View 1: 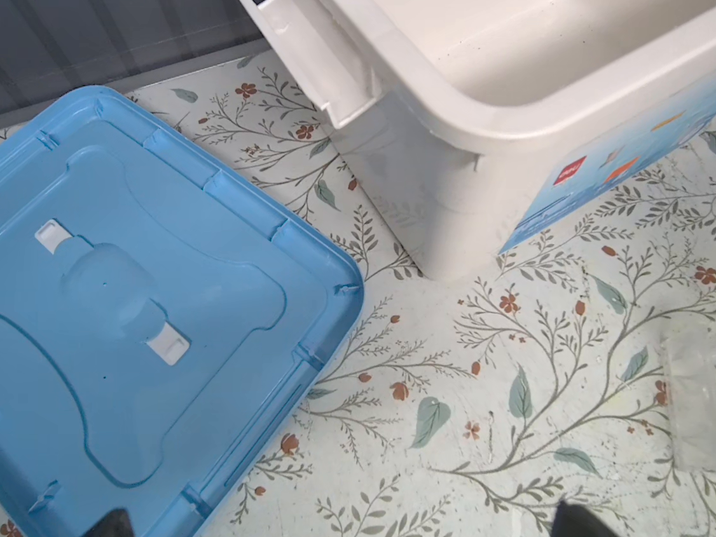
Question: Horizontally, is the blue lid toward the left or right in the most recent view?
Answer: left

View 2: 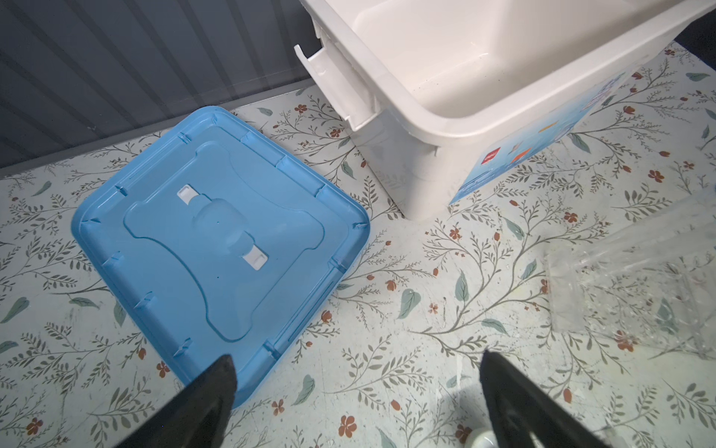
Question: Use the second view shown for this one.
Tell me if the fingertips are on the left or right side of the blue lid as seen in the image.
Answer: right

